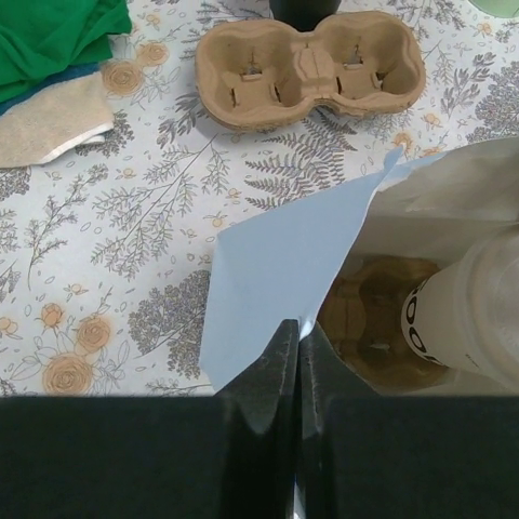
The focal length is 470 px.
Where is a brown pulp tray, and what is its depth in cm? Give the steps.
Location: (274, 70)
Opposite edges: (197, 79), (423, 62)
Apparent size = √((423 - 197)² + (79 - 62)²) = 227 px
Real size ≈ 21.5 cm
Depth = focal length · real size / apparent size = 470 · 21.5 / 227 = 44.5 cm
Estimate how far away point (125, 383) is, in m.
0.397
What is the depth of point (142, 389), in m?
0.400
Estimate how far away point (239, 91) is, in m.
0.458
